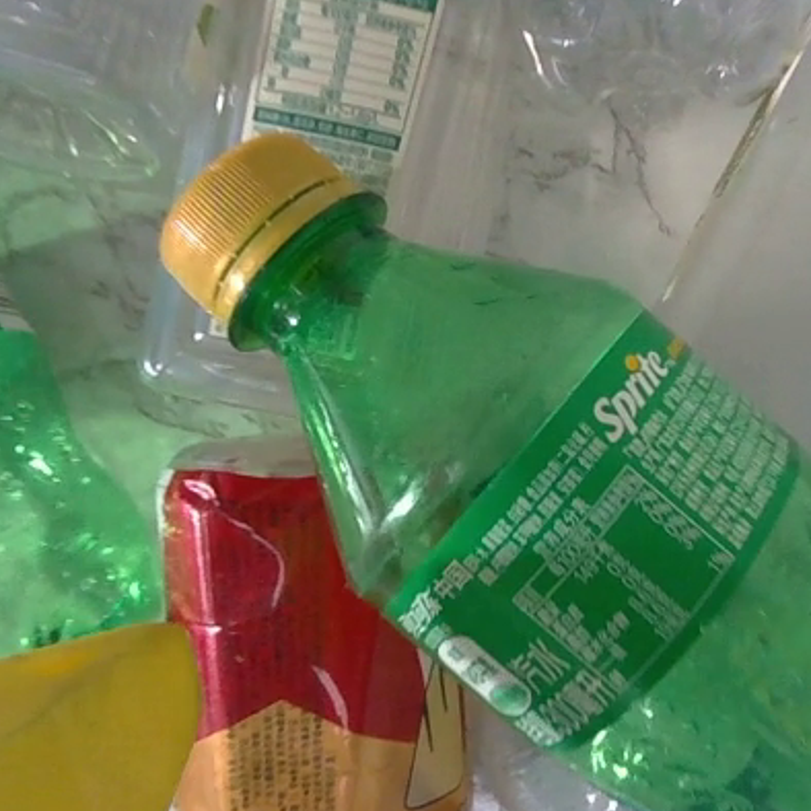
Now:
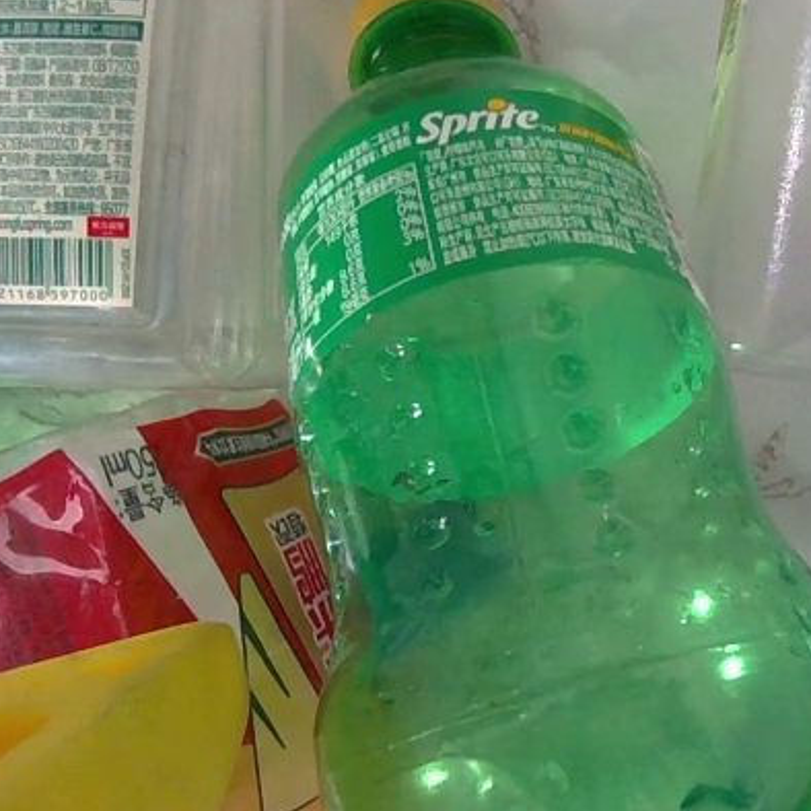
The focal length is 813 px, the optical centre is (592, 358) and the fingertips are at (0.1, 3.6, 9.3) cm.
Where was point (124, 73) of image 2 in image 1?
[379, 174]
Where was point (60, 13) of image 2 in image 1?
[335, 116]
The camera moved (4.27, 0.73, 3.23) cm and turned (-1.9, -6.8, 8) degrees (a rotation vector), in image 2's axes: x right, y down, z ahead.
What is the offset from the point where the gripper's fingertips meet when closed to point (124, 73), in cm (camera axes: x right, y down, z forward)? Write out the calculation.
Same point in image 1: (379, 174)
Lens distortion: small
With the camera's turn undone = (379, 174) rotated by (1.9, 6.8, -8) degrees = (453, 175)
Shift in x = 453 − 124 = 329 px
Pixels from centre = 453 − 592 = -139 px
Depth = (focal length × move right − pixels from centre × move ahead) / shift = (813 × 4.27 − (-139) × 3.23) / 329 = (3471.51 − (-448.97)) / 329 = 3920.48 / 329 = 11.9 cm
Right of the camera = (x − centre x) × depth / focal length = (124 − 592) × 11.9 / 813 = -6.9 cm
Down from the camera = (y − centre y) × depth / focal length = (73 − 358) × 11.9 / 813 = -4.2 cm
Offset = (right, down, depth) − fingertips = (-6.9, -4.2, 11.9) − (0.1, 3.6, 9.3) = (-7.0, -7.8, 2.6) cm
Would closing now pinch that exact spot? no
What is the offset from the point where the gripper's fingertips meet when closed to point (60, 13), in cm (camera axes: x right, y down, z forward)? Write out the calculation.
Same point in image 1: (335, 116)
Lens distortion: small
With the camera's turn undone = (335, 116) rotated by (1.9, 6.8, -8) degrees = (404, 126)
Shift in x = 404 − 60 = 344 px
Pixels from centre = 404 − 592 = -188 px
Depth = (focal length × move right − pixels from centre × move ahead) / shift = (813 × 4.27 − (-188) × 3.23) / 344 = (3471.51 − (-607.24)) / 344 = 4078.75 / 344 = 11.9 cm
Right of the camera = (x − centre x) × depth / focal length = (60 − 592) × 11.9 / 813 = -7.8 cm
Down from the camera = (y − centre y) × depth / focal length = (13 − 358) × 11.9 / 813 = -5.0 cm
Offset = (right, down, depth) − fingertips = (-7.8, -5.0, 11.9) − (0.1, 3.6, 9.3) = (-7.9, -8.6, 2.6) cm
Would closing now pinch that exact spot? no
